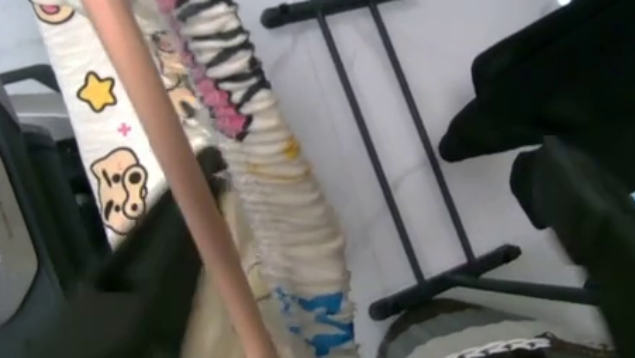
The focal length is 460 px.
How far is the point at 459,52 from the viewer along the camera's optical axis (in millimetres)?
1169

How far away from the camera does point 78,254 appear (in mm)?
383

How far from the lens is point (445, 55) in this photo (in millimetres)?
1159

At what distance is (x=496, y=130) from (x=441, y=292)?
55.0 cm

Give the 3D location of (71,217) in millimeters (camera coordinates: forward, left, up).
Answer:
(399, 208, -32)

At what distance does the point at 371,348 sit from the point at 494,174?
0.529 meters

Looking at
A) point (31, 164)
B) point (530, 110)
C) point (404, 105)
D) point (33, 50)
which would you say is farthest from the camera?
point (404, 105)

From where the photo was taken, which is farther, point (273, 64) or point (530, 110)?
point (273, 64)

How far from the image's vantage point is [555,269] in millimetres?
1125

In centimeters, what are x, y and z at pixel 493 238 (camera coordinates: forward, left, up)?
(111.1, -44.1, -14.9)

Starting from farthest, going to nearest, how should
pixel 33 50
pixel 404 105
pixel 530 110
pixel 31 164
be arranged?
pixel 404 105 > pixel 33 50 > pixel 530 110 > pixel 31 164

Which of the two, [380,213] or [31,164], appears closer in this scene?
[31,164]

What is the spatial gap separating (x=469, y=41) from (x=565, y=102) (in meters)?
0.804

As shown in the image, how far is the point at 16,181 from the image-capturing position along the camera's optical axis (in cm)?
32.9

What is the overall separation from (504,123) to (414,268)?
565 millimetres

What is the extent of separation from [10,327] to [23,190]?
0.302ft

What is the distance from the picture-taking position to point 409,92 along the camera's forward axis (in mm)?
1120

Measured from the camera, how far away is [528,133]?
53.2 centimetres

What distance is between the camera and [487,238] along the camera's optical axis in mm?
1109

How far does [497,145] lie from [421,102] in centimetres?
53.3

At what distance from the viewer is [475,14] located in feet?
3.921

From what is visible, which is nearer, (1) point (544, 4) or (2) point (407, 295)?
(2) point (407, 295)

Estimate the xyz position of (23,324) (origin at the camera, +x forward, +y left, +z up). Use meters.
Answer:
(0.320, 0.197, -0.098)
